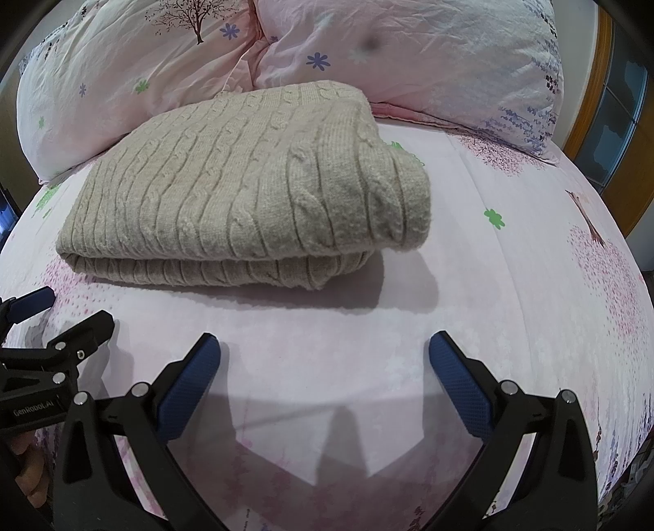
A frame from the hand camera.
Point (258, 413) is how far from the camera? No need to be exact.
10 centimetres
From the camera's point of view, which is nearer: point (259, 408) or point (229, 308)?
point (259, 408)
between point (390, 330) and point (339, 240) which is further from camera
point (390, 330)
